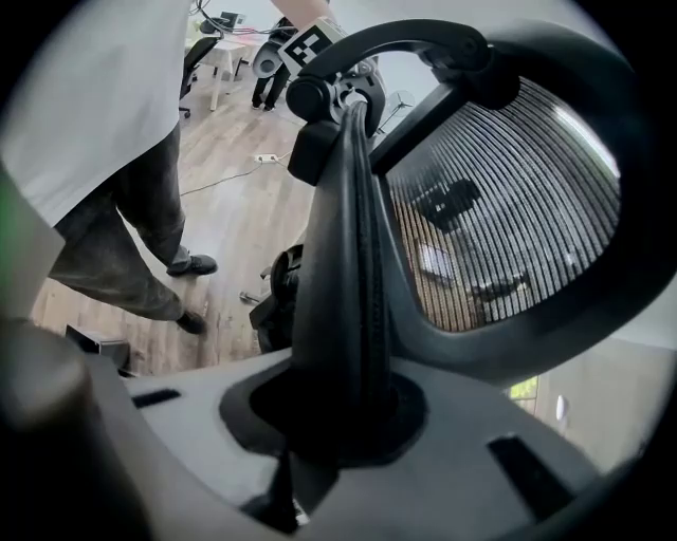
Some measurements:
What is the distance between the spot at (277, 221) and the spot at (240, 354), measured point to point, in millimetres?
approx. 971 mm

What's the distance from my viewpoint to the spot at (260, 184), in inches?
approx. 46.8 in

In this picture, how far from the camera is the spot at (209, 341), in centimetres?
approx. 71.4 cm

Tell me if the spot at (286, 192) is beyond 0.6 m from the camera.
yes

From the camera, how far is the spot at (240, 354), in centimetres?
approx. 78.4 cm

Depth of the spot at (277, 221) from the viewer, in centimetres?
approx. 119.1 cm

